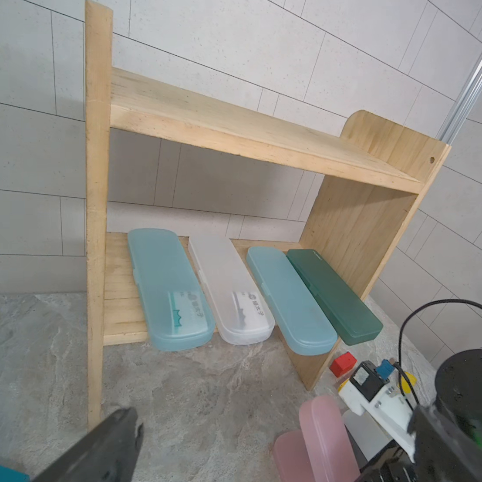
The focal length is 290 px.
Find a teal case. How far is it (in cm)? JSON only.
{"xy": [176, 311], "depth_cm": 33.7}
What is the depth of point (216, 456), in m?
0.44
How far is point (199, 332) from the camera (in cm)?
32.5
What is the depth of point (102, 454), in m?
0.07
